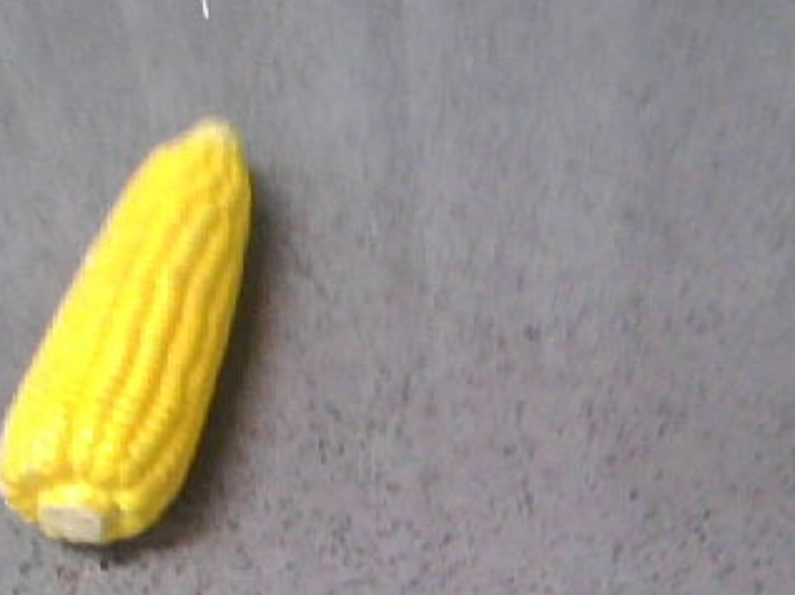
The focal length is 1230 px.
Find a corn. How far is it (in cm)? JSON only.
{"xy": [114, 397], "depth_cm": 33.6}
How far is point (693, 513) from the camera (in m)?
0.350
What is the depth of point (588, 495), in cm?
35.7
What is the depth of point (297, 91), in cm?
51.9
